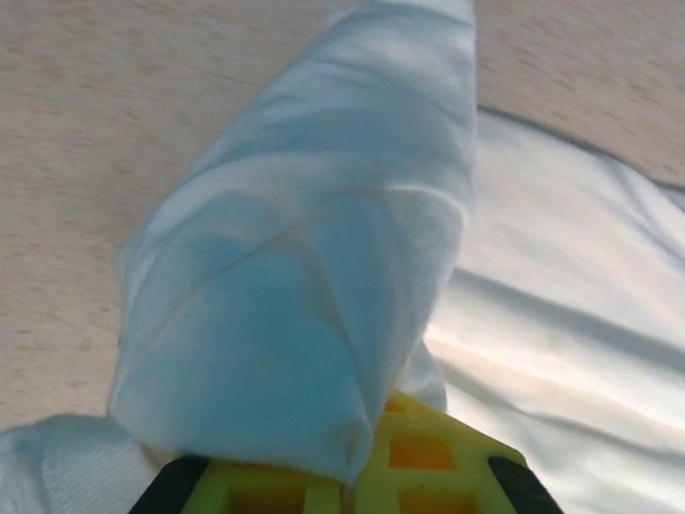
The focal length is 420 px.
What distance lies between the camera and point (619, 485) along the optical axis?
20.1 cm

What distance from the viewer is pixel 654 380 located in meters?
0.20

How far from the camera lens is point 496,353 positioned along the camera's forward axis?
213 mm

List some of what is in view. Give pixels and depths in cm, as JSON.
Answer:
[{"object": "cloth", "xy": [311, 269], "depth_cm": 9.2}]

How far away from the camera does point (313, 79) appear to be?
0.598 ft

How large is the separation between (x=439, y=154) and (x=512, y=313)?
90 millimetres

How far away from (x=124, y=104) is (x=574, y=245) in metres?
0.27

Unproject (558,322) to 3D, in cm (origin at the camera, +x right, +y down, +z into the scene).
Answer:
(10.9, 3.4, 21.0)

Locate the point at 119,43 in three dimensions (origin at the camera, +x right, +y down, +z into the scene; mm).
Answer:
(-137, -131, 254)

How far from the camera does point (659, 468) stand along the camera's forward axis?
0.20m

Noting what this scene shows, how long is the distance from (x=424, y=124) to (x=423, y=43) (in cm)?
4.9

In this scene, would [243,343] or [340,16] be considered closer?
[243,343]

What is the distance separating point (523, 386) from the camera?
0.21 metres

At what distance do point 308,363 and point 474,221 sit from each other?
16.9cm

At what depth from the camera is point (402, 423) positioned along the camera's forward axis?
7.3cm

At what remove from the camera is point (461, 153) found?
0.663ft

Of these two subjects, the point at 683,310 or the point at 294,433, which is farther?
the point at 683,310

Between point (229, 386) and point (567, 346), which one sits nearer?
point (229, 386)
